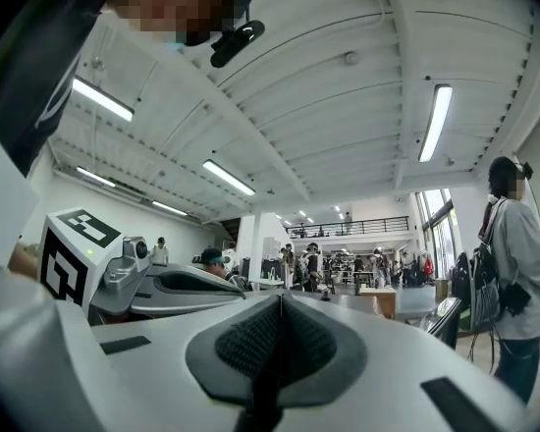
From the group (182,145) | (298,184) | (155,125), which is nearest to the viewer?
(155,125)

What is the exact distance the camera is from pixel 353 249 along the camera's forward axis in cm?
500.7

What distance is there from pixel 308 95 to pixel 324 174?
1.713 metres

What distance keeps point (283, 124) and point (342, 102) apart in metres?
0.864

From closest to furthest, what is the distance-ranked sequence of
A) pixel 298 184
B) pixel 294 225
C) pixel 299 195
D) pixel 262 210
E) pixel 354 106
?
1. pixel 354 106
2. pixel 298 184
3. pixel 299 195
4. pixel 262 210
5. pixel 294 225

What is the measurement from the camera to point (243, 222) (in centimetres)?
491.6

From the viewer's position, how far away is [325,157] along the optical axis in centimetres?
249.8

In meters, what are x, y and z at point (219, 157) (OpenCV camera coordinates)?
(-1.013, -1.163, 2.795)

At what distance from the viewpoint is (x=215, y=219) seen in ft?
16.467

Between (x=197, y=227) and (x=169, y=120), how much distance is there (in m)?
3.885

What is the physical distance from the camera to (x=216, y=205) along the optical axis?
5006mm

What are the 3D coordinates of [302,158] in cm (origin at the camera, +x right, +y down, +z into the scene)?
(60.2, -107.4, 261.8)

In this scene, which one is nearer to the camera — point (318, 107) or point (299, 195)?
point (318, 107)

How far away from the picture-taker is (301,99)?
1.574 meters

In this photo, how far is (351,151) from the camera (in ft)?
7.382

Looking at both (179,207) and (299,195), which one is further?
(179,207)

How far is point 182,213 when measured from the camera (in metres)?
4.823

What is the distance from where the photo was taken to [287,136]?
86.14 inches

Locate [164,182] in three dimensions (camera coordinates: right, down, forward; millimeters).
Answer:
(-3045, -983, 3774)

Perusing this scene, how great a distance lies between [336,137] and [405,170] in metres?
1.803

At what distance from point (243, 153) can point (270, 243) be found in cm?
319.9

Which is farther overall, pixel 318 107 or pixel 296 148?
pixel 296 148

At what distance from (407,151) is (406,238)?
144.38 inches
